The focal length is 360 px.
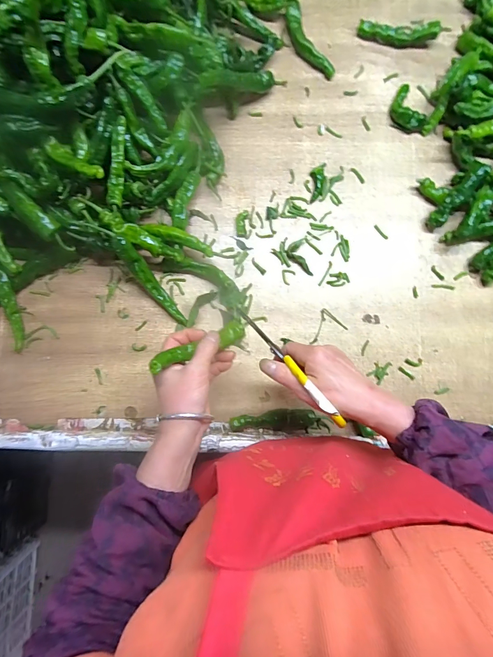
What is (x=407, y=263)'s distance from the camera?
0.551 meters

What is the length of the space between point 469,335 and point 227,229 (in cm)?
40.1

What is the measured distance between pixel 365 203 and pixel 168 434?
0.447 m

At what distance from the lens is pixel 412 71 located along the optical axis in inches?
23.07

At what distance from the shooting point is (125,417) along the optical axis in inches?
20.41

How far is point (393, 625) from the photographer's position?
16.9 centimetres

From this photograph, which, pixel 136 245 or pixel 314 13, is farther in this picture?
pixel 314 13

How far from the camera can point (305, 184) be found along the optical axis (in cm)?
55.6

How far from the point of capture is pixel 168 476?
1.145 ft

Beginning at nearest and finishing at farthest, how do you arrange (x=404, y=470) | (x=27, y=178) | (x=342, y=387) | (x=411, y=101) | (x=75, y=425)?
(x=404, y=470) < (x=342, y=387) < (x=27, y=178) < (x=75, y=425) < (x=411, y=101)

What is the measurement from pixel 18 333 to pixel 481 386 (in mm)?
688

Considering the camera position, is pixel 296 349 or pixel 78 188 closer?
pixel 296 349

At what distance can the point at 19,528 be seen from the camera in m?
1.123

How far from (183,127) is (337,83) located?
0.270 metres

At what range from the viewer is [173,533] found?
1.101 feet

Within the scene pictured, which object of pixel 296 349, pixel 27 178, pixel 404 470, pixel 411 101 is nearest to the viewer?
pixel 404 470

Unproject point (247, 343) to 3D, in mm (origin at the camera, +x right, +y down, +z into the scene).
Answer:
(1, 23, 532)

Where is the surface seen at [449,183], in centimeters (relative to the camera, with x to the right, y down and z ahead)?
(31.4, -22.4, 55.1)

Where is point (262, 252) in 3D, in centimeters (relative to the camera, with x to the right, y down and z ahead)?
(2.4, -11.6, 54.3)

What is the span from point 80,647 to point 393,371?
1.545 ft

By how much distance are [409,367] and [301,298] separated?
191 mm

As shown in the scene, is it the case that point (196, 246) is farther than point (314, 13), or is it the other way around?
point (314, 13)

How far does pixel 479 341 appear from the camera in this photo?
540mm
